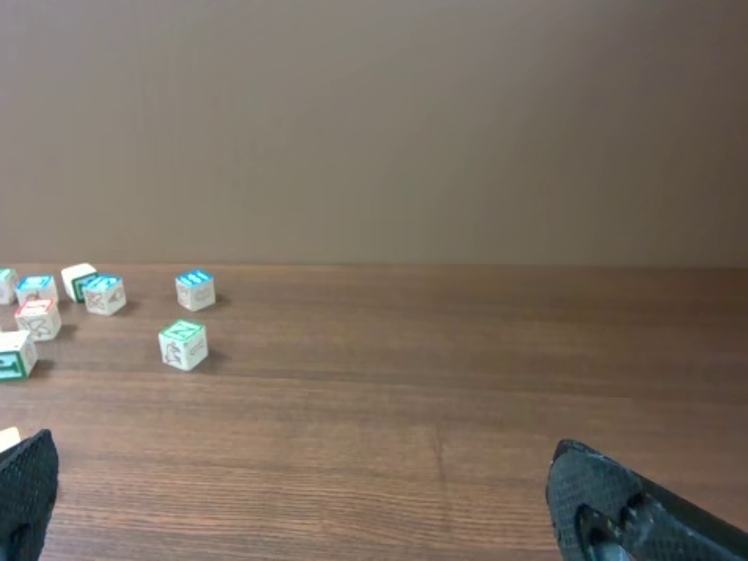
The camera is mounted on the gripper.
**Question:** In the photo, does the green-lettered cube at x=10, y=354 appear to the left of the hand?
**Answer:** Yes.

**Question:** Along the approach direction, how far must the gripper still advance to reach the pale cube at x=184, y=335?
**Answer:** 297 mm.

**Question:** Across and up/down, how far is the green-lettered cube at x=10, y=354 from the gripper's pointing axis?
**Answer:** Left 244 mm; down 161 mm.

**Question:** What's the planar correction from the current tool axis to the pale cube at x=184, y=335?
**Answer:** Left 102 mm; down 152 mm.

